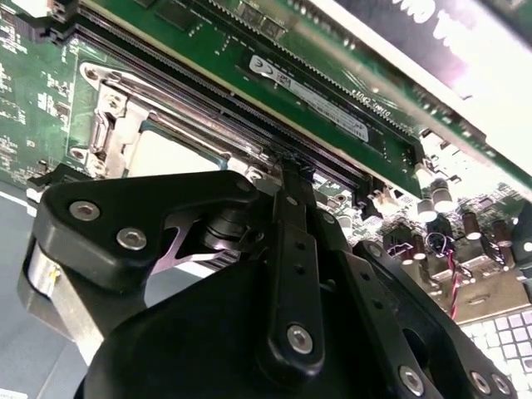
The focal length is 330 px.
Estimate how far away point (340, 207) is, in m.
0.17
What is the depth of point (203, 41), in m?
0.10
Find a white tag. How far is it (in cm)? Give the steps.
Pixel: (259, 66)
Endpoints: (251, 60), (367, 134)
Apparent span = √((367 - 251)² + (134 - 60)²) = 138 px
True span ≈ 4.7 cm
Distance = focal length · true span / apparent span = 330 · 4.7 / 138 = 11.2 cm
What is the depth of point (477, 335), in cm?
16.0
